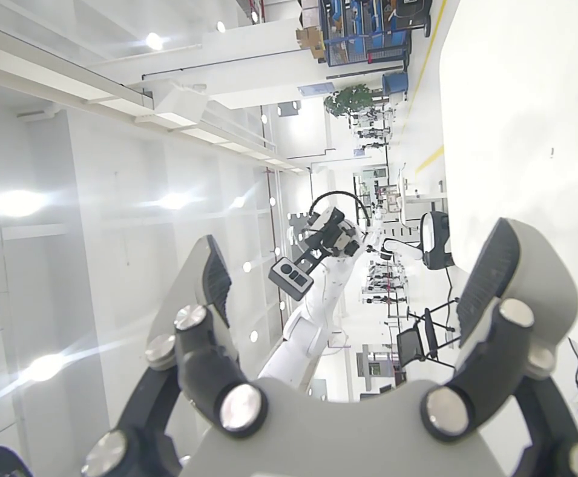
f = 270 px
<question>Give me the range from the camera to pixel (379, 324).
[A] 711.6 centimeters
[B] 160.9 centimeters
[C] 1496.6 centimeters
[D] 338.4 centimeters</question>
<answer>A</answer>
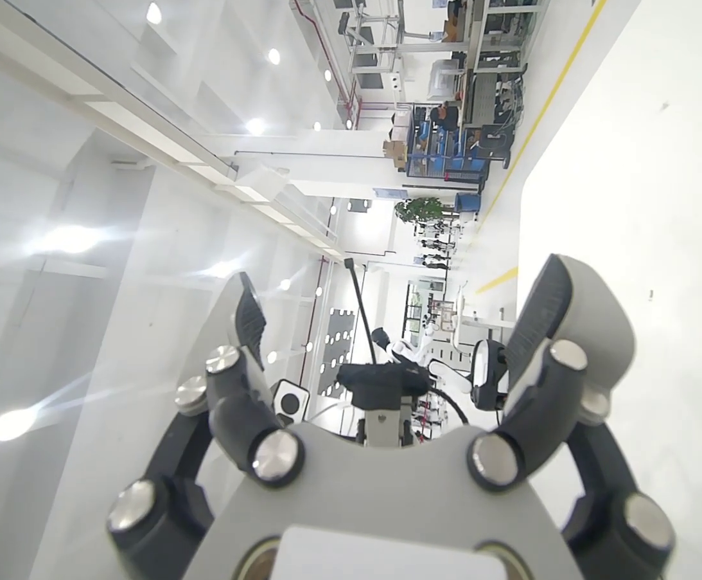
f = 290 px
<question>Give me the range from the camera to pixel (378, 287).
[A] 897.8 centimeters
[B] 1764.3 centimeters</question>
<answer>A</answer>
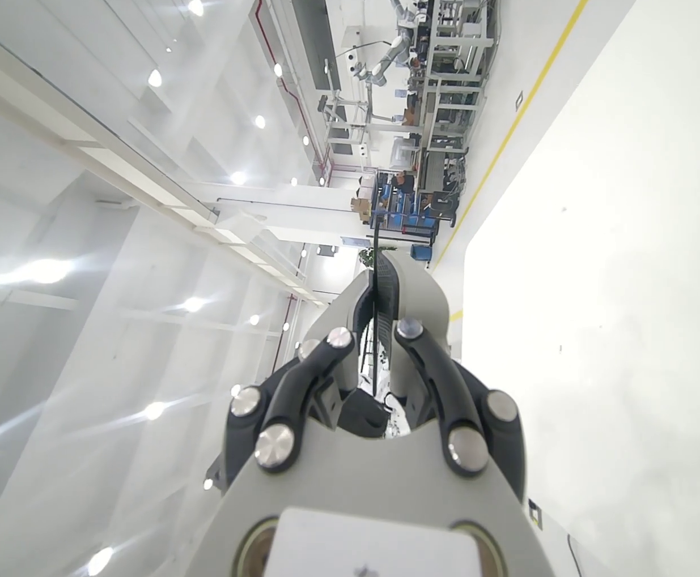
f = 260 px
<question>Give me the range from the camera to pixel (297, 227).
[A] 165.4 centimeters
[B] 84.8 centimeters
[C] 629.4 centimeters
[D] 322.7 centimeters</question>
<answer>C</answer>
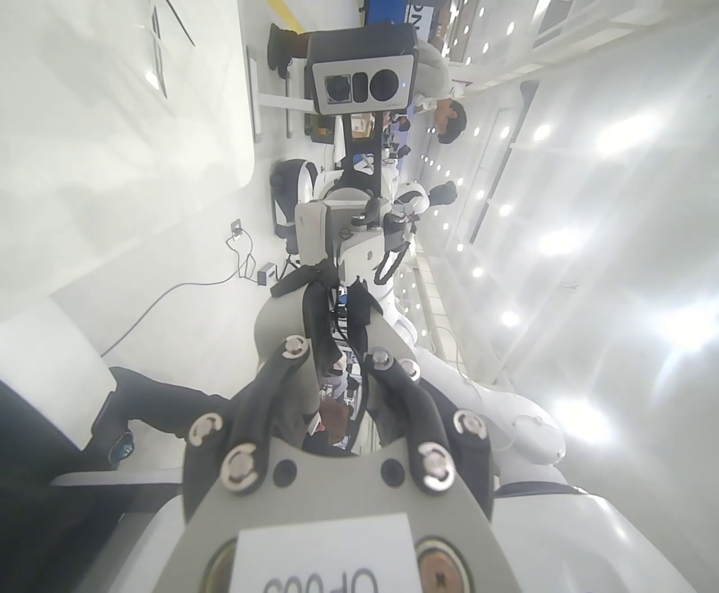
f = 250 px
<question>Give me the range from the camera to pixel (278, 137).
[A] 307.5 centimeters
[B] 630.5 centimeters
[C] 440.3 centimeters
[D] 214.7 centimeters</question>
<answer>D</answer>
